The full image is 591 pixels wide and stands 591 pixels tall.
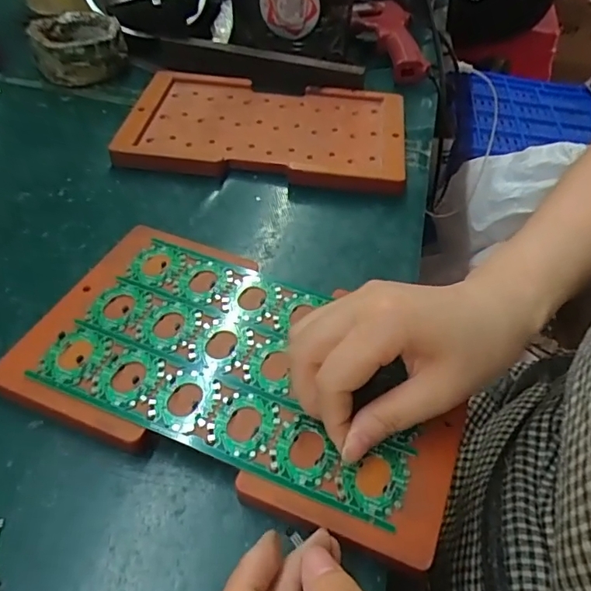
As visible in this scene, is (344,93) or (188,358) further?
(344,93)

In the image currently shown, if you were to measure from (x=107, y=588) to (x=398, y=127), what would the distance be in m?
0.403

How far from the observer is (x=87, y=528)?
236 millimetres

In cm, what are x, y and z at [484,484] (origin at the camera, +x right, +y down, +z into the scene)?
(11.4, 11.4, 30.3)

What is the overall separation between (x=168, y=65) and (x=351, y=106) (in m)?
0.196

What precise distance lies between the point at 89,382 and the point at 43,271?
0.111m

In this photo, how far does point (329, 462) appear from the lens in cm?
24.4

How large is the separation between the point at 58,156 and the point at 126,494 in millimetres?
301

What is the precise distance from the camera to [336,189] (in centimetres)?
41.1

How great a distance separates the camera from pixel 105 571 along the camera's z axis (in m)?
0.223

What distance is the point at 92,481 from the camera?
25.1 cm

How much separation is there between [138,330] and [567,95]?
128.9cm

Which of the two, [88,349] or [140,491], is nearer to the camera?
[140,491]

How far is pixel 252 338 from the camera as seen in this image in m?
0.292

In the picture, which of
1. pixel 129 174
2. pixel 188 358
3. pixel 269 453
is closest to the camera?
pixel 269 453

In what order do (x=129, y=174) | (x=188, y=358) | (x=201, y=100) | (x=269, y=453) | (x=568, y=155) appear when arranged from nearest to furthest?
(x=269, y=453) < (x=188, y=358) < (x=129, y=174) < (x=201, y=100) < (x=568, y=155)

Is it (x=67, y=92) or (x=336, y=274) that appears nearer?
(x=336, y=274)

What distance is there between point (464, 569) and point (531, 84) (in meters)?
1.259

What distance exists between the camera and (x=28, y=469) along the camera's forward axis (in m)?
0.254

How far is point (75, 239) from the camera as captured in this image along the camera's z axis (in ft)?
1.202

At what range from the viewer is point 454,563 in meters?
0.292

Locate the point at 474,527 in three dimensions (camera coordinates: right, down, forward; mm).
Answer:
(104, 135, 291)

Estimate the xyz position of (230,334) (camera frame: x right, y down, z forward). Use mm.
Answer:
(-37, 22, 293)
